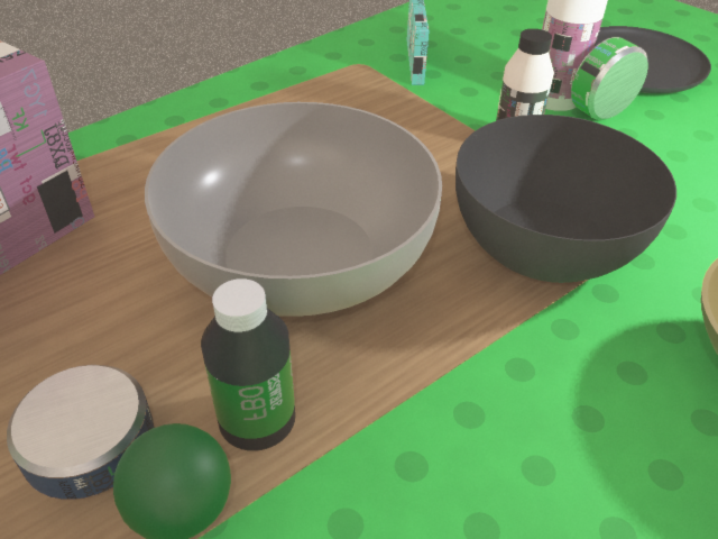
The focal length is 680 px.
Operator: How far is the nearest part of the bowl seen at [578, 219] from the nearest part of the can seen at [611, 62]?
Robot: Around 13 cm.
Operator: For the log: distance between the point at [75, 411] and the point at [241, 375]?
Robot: Around 12 cm.
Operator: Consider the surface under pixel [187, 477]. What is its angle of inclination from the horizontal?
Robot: Around 36°.
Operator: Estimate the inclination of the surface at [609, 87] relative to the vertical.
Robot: Around 0°.
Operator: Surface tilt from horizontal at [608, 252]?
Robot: Around 85°.
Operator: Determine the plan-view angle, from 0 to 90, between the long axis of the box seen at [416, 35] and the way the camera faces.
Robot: Around 1°.
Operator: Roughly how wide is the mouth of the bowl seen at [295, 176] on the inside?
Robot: Around 22 cm.
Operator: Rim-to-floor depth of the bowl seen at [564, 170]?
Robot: Around 7 cm.
